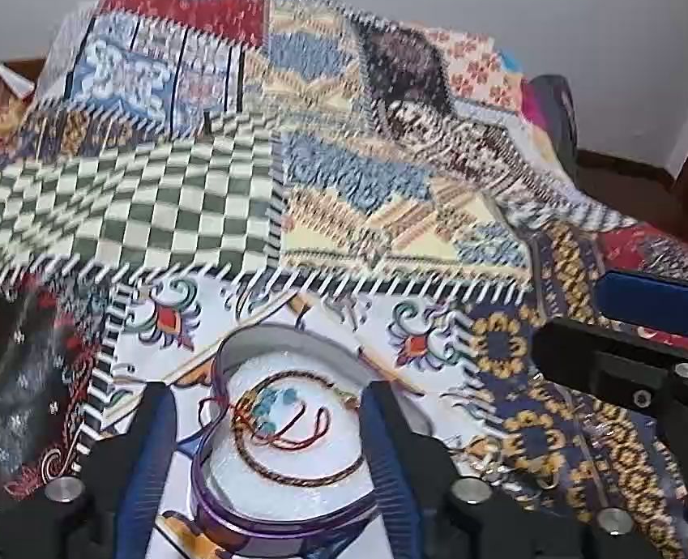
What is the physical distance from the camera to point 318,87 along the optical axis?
630 mm

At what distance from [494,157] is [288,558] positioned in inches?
23.69

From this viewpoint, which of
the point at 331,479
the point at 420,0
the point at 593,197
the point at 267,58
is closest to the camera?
the point at 331,479

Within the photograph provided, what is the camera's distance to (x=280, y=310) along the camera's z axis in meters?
0.279

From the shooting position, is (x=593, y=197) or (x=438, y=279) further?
(x=593, y=197)

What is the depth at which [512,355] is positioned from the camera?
0.995 feet

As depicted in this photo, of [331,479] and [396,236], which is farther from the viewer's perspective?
[396,236]

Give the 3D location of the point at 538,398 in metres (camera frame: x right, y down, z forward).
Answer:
(0.120, 0.071, 0.282)

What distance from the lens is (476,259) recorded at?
32.0cm

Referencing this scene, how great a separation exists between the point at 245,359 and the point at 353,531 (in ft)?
0.301

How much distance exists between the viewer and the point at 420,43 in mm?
741

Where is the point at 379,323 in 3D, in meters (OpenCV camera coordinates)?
(0.021, 0.026, 0.291)

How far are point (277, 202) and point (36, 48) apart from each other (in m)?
1.454

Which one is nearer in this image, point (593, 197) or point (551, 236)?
point (551, 236)

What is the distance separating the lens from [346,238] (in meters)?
0.309

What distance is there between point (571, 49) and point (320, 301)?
1.754 metres

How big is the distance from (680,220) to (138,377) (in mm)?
2285

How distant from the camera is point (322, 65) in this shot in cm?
66.7

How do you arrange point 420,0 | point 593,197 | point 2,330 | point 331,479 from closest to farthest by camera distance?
point 331,479, point 2,330, point 420,0, point 593,197

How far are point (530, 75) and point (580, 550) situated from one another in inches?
72.84

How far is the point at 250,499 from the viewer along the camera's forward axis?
17.6 centimetres

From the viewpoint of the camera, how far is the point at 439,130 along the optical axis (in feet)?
2.154

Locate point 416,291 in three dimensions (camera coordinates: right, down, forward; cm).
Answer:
(4.5, 0.7, 30.2)
